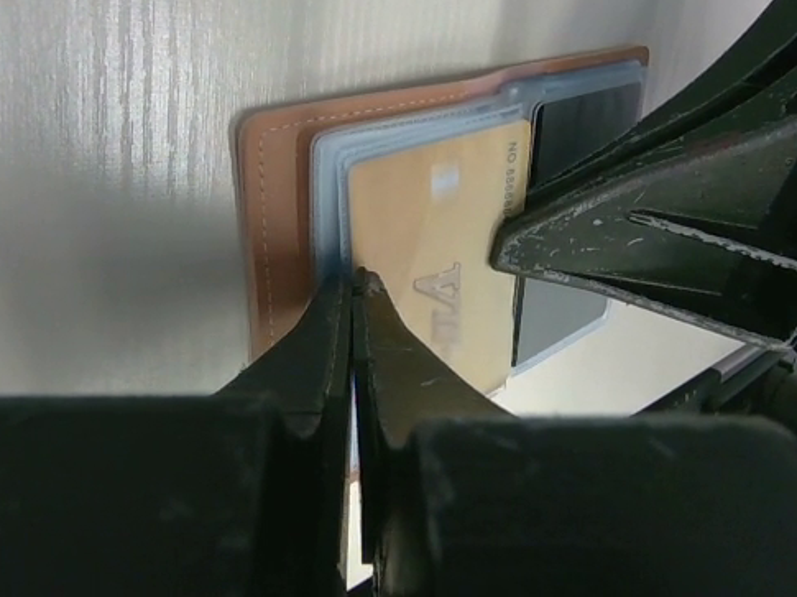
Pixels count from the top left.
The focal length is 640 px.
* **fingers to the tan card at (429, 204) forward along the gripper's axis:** 1.8 cm
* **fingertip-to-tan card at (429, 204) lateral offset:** Right by 1.8 cm
